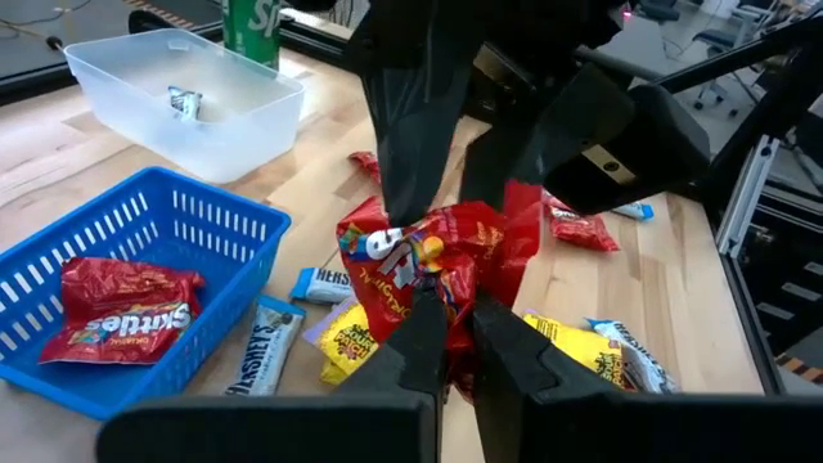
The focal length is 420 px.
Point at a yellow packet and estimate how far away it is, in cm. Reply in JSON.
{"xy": [589, 347], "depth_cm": 29.3}
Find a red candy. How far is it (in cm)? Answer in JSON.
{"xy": [130, 301], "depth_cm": 25.5}
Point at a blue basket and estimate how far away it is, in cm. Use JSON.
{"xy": [163, 220], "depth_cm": 30.4}
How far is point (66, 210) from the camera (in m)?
0.318
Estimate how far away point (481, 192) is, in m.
0.139
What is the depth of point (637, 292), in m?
0.391
